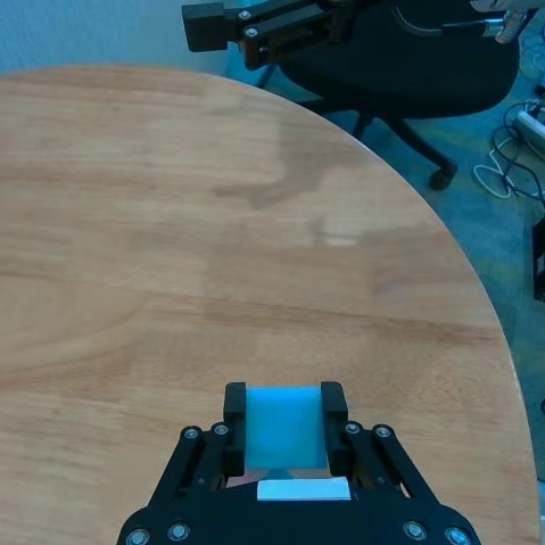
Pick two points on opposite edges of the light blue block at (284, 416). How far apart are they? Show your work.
Physical size ≈ 2.9 cm
Edge pixels: (284, 387), (286, 468)
Size in the image = √((286 − 284)² + (468 − 387)²) = 81 px
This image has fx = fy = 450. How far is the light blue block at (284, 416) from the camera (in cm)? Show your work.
Depth = focal length × physical size / size in the image = 450 × 2.9 / 81 = 16.1 cm
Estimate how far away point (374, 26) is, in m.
0.967
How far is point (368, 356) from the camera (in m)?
0.281
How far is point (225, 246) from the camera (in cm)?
32.0
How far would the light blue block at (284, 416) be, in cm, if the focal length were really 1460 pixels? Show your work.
Depth = focal length × physical size / size in the image = 1460 × 2.9 / 81 = 52.3 cm
